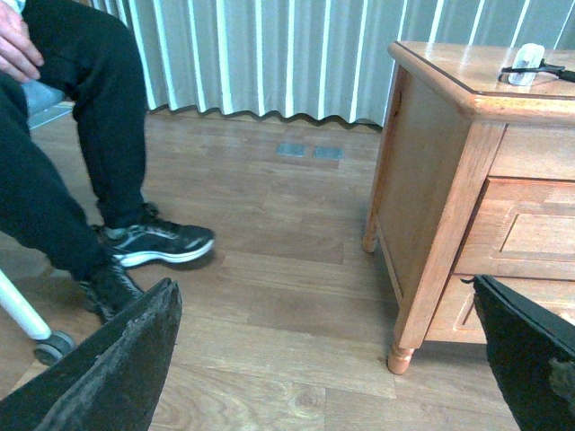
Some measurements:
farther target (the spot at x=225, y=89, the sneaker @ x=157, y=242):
The spot at x=225, y=89
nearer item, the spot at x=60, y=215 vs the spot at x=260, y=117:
The spot at x=60, y=215
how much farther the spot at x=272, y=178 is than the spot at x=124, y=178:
21.9 inches
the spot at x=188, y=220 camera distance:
43.7 inches
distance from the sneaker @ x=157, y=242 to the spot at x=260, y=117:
50.3 inches
